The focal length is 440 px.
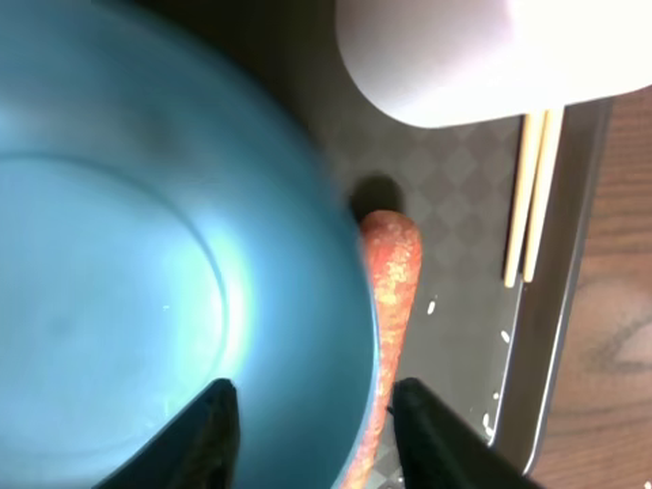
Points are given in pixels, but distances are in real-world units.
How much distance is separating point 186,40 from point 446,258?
0.424 ft

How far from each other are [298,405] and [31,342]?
0.098 meters

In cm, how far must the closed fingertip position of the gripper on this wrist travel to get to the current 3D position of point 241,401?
8.8

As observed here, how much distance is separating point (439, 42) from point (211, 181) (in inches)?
3.38

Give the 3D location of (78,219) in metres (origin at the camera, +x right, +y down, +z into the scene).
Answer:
(-0.083, -0.008, 0.145)

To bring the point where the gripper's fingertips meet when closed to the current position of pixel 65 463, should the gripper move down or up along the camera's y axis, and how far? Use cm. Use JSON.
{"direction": "down", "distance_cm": 5.4}

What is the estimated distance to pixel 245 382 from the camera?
0.174m

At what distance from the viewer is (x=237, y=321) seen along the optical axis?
171 mm

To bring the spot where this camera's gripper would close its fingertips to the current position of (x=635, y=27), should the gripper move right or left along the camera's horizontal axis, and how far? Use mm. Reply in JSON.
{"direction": "right", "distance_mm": 63}

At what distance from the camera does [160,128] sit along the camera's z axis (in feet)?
0.468

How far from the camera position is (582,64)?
8.9 cm

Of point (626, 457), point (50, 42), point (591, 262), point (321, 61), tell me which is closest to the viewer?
point (50, 42)

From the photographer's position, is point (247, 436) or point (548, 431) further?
point (548, 431)

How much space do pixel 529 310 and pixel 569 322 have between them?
2.7cm

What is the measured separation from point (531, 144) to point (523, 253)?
49 mm

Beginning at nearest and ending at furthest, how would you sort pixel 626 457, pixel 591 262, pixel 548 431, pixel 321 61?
pixel 321 61
pixel 591 262
pixel 548 431
pixel 626 457

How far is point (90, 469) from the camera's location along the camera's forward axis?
173 mm

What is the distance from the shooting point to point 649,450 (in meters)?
0.262

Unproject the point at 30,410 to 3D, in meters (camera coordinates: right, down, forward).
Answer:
(-0.111, 0.062, 0.160)

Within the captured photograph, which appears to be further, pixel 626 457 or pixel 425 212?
pixel 626 457

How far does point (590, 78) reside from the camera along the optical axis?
0.092m

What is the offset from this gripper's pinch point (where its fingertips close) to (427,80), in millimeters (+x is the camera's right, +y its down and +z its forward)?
(32, -79, 26)

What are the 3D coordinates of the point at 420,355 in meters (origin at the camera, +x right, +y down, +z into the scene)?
(0.042, 0.050, 0.200)

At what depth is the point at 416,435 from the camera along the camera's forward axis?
75 mm

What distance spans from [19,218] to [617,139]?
0.776 ft

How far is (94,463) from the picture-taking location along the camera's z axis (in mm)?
174

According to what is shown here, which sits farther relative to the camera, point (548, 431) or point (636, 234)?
point (548, 431)
